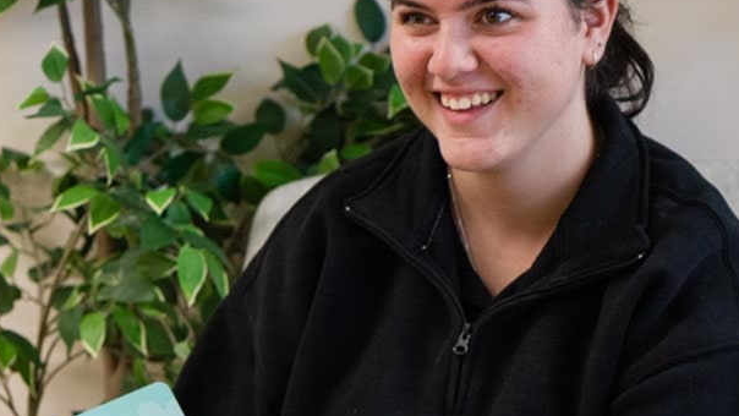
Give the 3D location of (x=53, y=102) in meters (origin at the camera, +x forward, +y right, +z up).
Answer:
(2.11, -0.41, 0.14)

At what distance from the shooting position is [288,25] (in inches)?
90.6

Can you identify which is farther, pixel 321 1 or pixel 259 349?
pixel 321 1

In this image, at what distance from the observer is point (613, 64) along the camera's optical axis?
1.67 metres

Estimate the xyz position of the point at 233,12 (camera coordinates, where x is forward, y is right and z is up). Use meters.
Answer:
(2.31, -0.20, 0.28)

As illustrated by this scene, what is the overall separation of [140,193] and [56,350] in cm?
41

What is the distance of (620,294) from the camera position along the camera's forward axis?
1.42 m

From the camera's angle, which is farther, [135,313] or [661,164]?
[135,313]

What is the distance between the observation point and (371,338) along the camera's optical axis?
1569 millimetres

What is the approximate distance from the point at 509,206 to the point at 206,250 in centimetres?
63

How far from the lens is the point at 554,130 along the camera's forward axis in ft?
4.96

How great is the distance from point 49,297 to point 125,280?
0.27 meters

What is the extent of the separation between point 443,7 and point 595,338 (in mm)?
329

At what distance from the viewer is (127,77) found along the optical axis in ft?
7.48

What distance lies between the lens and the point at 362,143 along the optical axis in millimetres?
2230

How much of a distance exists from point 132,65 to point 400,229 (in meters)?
0.81

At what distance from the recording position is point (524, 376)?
1446 mm

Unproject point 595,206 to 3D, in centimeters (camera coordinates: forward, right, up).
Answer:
(149, 21, 0)

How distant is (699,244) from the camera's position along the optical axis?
143 cm

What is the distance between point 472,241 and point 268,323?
0.74 ft
